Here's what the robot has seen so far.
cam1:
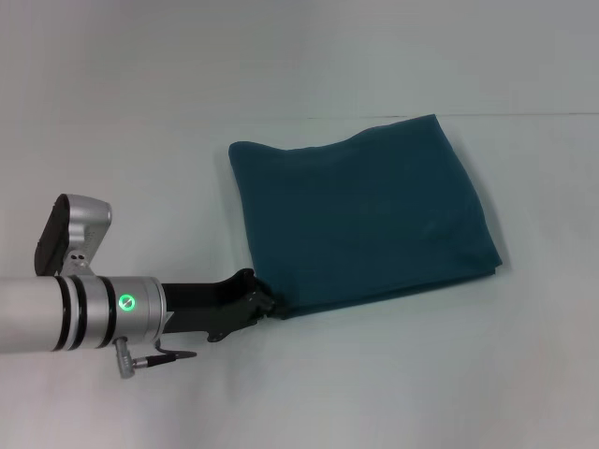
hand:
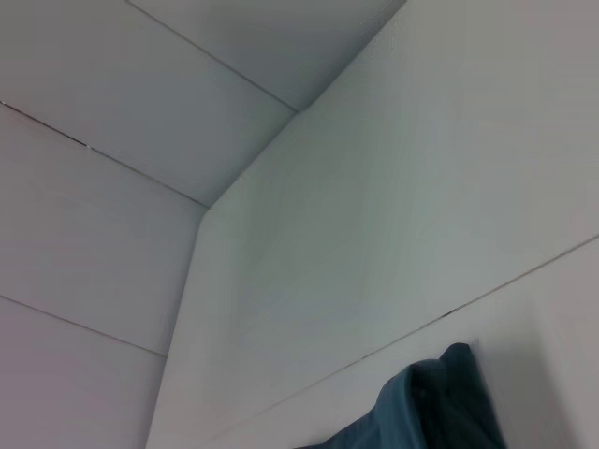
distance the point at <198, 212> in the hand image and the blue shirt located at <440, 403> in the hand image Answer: 94.1 cm
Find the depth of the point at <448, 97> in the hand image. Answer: 65.8 cm
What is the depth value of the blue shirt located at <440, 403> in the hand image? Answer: 41.8 cm
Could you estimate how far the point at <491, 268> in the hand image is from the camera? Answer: 48.3 cm
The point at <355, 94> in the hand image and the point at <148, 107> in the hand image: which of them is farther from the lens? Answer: The point at <148, 107> in the hand image
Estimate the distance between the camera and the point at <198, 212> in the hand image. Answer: 128.1 cm
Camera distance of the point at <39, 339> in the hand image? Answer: 97.4 cm
